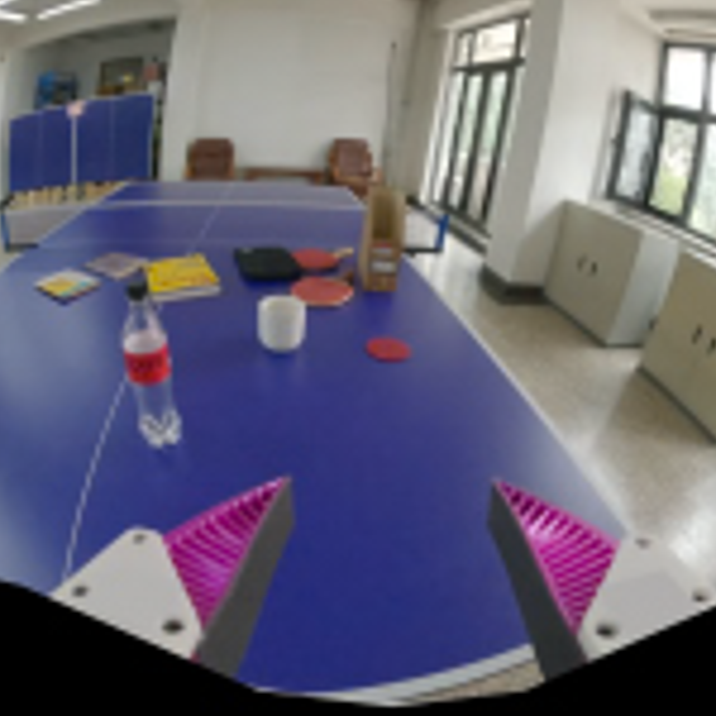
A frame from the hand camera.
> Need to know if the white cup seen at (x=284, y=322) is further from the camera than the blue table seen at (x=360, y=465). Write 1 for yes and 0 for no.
1
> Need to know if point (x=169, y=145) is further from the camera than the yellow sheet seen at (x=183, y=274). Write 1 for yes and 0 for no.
1
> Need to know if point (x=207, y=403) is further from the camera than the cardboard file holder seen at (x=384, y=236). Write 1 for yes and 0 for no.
0
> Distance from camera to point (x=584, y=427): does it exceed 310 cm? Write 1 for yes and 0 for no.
0
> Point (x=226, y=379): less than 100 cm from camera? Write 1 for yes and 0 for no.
1
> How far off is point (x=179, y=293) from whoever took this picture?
1.004 m.
